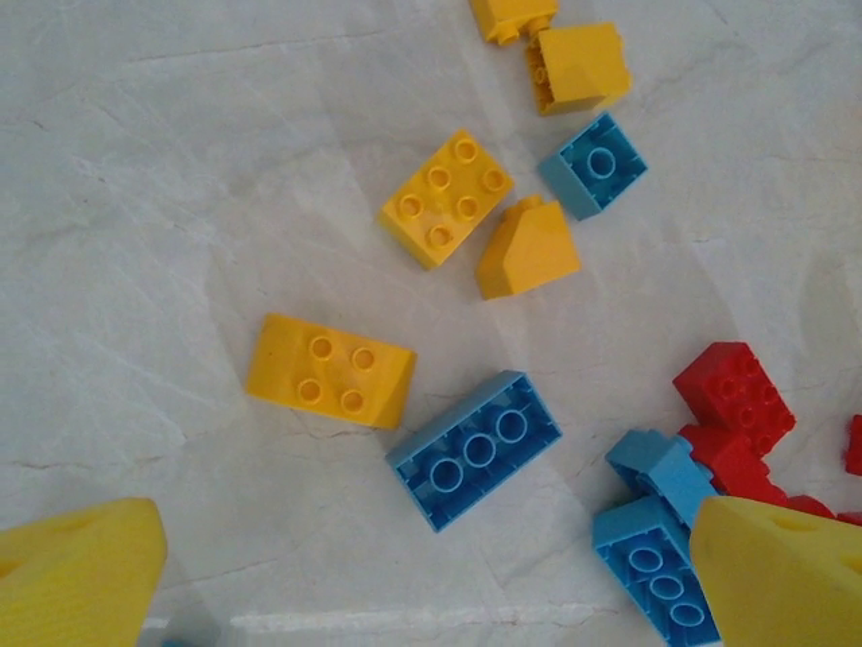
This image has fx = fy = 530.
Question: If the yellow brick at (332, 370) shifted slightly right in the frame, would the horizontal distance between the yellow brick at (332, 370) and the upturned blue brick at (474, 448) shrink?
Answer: yes

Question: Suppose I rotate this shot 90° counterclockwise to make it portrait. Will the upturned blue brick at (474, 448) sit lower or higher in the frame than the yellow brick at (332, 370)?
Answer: higher

